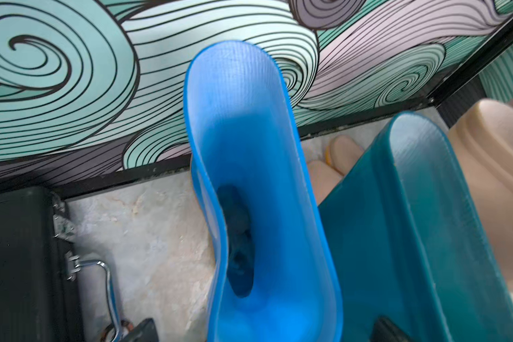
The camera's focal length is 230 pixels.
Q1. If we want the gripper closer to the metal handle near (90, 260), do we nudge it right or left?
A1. left

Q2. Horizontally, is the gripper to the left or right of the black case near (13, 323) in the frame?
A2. right

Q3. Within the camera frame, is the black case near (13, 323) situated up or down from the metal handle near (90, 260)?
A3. down

